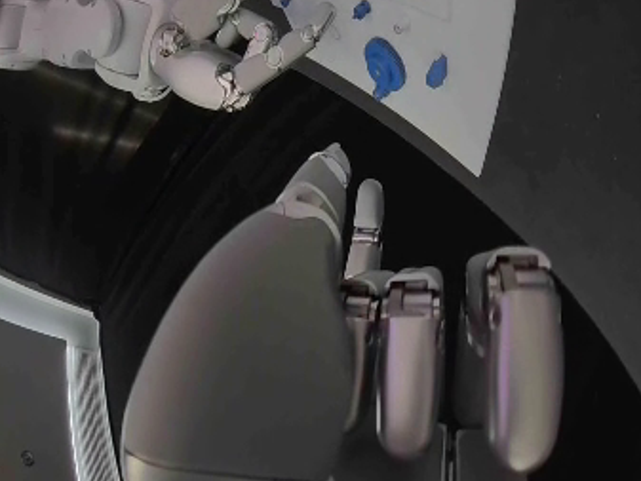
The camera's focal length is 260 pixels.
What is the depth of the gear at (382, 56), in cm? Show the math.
Real size: about 5.9 cm
Opposite edges: (377, 36), (391, 91)
Size in the image = sqrt((391 - 377)^2 + (91 - 36)^2) = 57 px
Distance from the camera = focal length * real size / size in the image = 260 * 5.9 / 57 = 26.9 cm
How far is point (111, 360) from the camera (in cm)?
139.6
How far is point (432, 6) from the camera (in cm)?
15.9
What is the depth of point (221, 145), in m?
1.17
